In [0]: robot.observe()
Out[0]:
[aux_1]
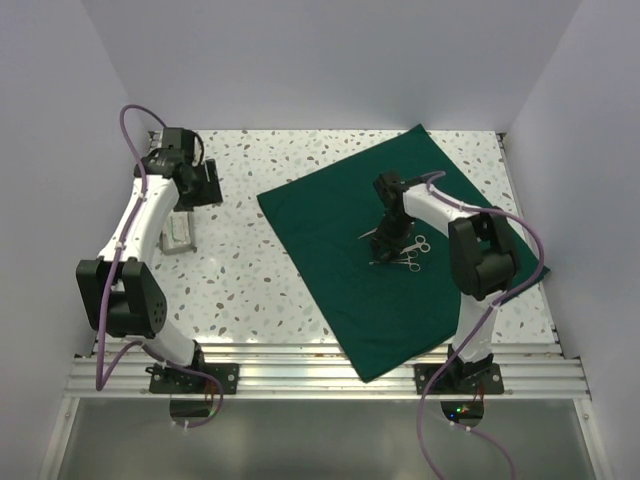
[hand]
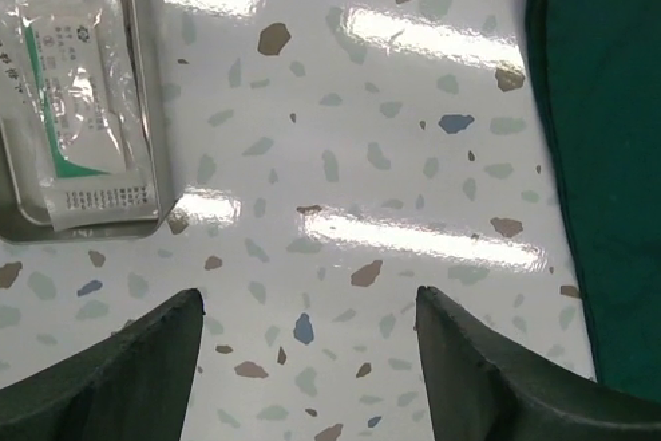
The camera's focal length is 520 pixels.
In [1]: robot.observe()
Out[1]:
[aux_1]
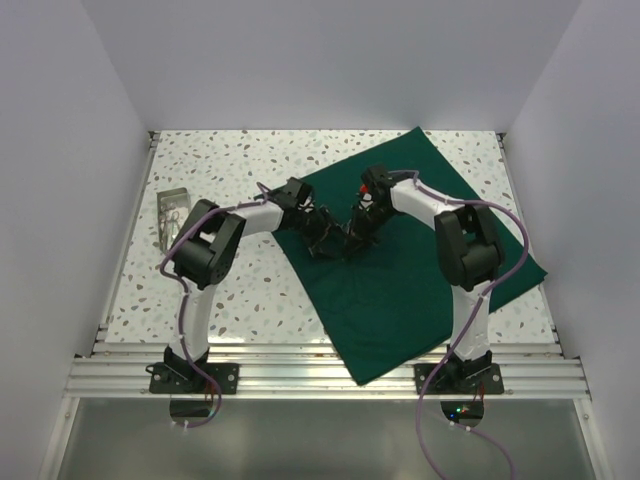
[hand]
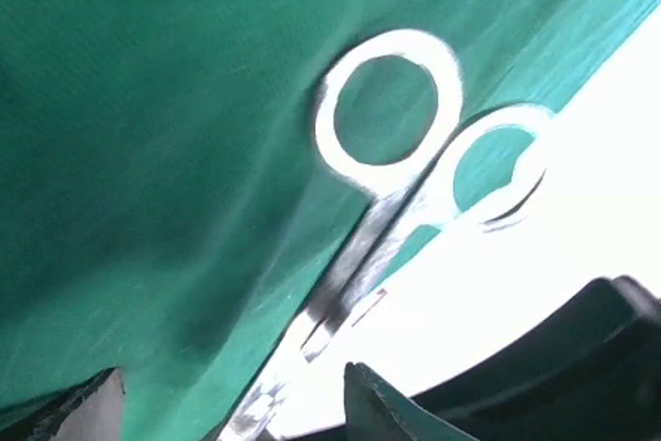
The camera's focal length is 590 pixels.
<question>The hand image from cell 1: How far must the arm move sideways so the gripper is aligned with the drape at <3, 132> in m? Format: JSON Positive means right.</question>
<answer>{"right_m": -0.017}</answer>
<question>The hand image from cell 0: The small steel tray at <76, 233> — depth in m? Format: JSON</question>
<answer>{"result_m": 0.284}</answer>
